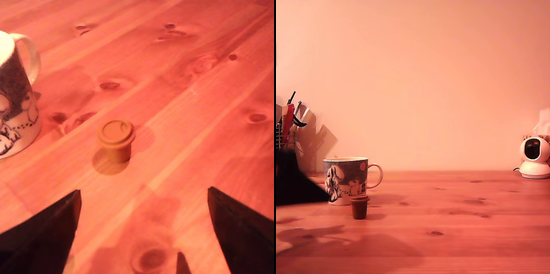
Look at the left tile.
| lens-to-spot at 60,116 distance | 256 mm. |
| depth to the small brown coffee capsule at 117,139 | 189 mm. |
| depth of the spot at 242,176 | 200 mm. |
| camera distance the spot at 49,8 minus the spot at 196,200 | 244 mm. |
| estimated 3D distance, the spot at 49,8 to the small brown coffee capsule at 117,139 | 351 mm. |
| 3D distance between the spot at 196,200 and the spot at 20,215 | 129 mm. |
